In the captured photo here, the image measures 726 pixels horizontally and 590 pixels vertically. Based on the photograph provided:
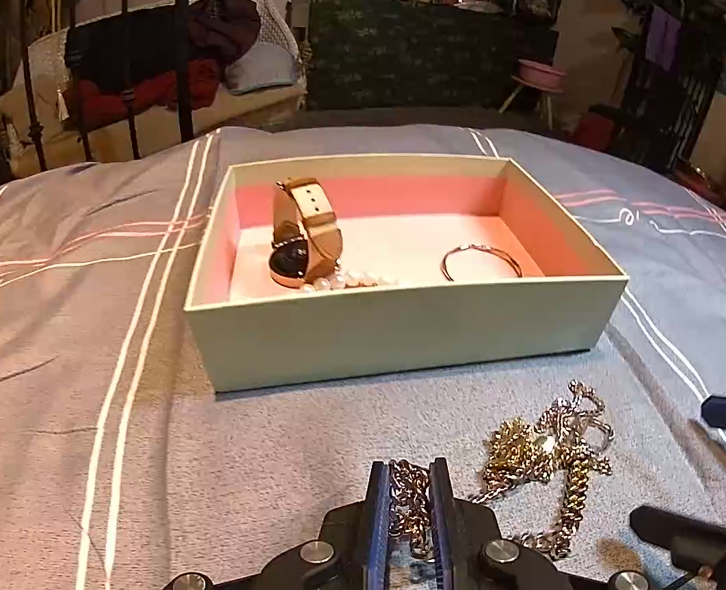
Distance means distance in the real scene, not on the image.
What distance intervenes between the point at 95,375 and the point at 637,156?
2.456 metres

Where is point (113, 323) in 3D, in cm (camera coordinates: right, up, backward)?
(-15.2, -1.1, -22.4)

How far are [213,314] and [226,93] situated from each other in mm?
1426

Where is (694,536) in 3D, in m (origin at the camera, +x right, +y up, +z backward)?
(0.107, -0.074, -0.087)

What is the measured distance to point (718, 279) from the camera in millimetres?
304

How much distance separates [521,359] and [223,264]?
0.167m

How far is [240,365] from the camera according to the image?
0.173m

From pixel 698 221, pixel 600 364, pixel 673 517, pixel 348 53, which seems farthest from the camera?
pixel 348 53

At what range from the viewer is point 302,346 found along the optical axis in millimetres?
171

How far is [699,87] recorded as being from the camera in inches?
67.88

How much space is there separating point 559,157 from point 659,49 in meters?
1.625

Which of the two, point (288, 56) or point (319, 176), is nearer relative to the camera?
point (319, 176)

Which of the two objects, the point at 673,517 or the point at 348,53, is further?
the point at 348,53

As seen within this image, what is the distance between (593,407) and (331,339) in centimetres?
12.8

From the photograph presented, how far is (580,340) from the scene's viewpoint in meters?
0.198

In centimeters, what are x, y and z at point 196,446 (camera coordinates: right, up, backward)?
(-7.1, -6.0, -15.7)

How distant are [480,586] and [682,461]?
158mm

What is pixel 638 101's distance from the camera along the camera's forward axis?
154.7 centimetres

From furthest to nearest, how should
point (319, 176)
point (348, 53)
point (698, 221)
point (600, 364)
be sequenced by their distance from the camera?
point (348, 53) > point (698, 221) > point (319, 176) > point (600, 364)

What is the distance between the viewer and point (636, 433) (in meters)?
0.162

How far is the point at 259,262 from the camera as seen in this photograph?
0.260 metres

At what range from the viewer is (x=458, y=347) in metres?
0.187

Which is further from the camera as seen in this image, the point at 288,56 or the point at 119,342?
the point at 288,56
